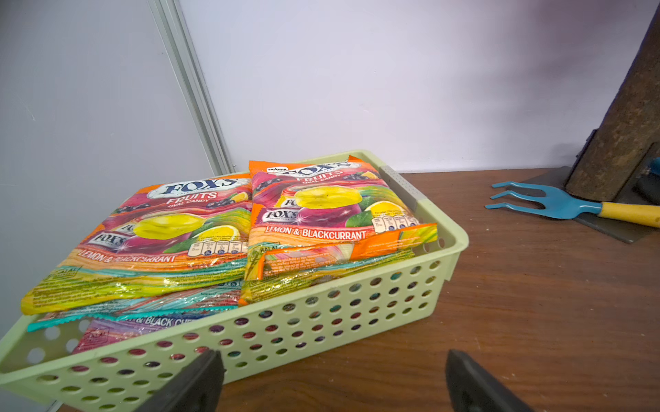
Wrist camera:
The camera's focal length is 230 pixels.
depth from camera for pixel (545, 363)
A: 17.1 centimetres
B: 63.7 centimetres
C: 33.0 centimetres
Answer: A: 17.1 centimetres
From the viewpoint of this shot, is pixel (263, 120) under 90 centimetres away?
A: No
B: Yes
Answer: B: Yes
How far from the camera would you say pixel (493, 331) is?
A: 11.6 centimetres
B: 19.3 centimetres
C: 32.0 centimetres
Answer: B: 19.3 centimetres
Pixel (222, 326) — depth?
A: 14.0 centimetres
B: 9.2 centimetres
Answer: A: 14.0 centimetres
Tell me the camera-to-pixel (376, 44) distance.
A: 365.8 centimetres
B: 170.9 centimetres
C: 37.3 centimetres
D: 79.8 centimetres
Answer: C: 37.3 centimetres
